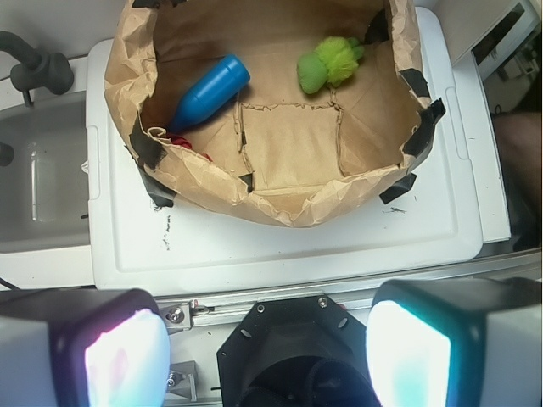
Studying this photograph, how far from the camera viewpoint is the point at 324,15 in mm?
284

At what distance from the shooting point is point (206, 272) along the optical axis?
0.279 metres

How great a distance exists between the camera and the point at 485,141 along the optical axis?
0.292m

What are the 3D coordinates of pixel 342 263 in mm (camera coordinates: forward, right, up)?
(278, 84, -56)

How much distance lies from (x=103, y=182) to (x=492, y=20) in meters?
0.410

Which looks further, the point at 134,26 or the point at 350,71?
the point at 350,71

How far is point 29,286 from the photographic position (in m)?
0.289

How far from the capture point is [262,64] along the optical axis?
11.91 inches

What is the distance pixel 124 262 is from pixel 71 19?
26.6cm

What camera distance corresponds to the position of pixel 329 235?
0.281 m

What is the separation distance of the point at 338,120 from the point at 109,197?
0.826ft

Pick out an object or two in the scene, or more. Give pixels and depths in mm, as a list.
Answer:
- blue cylinder (209, 88): 270 mm
- brown paper bag (288, 182): 286 mm
- green animal (328, 64): 269 mm
- white board (280, 242): 281 mm

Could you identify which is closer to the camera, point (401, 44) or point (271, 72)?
point (401, 44)

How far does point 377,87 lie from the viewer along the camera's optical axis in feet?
0.962

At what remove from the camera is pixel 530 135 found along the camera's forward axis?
0.436 meters

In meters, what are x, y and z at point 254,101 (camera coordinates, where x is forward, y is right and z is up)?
(0.299, -0.003, 0.114)

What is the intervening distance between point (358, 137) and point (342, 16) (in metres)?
0.129

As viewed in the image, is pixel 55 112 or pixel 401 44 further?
pixel 55 112
